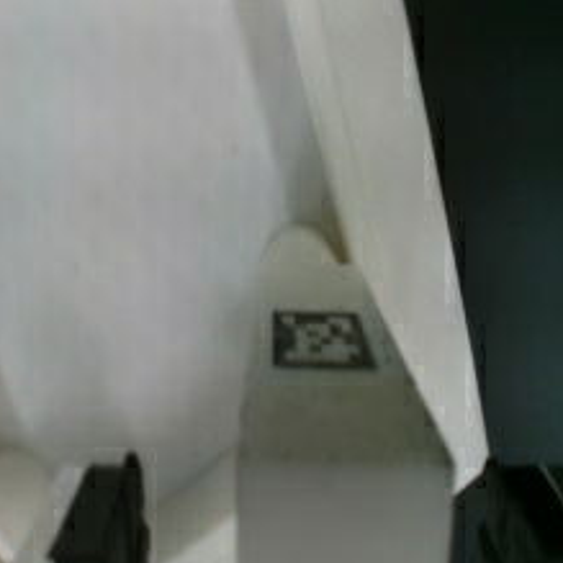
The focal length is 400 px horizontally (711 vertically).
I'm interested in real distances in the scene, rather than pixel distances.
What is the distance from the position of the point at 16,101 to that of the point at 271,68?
8.4 cm

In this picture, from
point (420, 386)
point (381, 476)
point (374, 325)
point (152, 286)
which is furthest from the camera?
point (152, 286)

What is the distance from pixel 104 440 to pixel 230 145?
0.078m

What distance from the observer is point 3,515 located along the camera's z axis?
14.7 centimetres

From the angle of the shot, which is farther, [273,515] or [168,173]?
[168,173]

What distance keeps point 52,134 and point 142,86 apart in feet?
0.104

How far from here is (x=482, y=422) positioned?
0.420 ft

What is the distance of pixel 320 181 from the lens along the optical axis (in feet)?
0.462

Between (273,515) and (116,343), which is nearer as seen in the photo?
(273,515)

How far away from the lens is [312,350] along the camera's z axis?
89mm

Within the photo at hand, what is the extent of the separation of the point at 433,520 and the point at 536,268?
0.115 metres

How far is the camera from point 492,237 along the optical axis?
148 millimetres

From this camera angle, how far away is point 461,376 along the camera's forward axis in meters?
0.125

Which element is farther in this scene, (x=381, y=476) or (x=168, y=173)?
(x=168, y=173)

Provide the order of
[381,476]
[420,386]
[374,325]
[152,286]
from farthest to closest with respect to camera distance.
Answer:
[152,286] > [420,386] > [374,325] > [381,476]

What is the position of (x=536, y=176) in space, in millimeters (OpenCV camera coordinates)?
(91, -21, 145)

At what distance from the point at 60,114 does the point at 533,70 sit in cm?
16.1

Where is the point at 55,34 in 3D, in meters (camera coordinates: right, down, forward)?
(-0.073, -0.045, 0.132)

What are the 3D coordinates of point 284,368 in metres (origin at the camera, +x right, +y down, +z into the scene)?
(0.001, 0.010, 0.084)

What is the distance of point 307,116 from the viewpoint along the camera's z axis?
0.138m

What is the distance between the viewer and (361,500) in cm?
6.3

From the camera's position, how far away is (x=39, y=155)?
0.452ft

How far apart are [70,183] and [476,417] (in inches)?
5.51
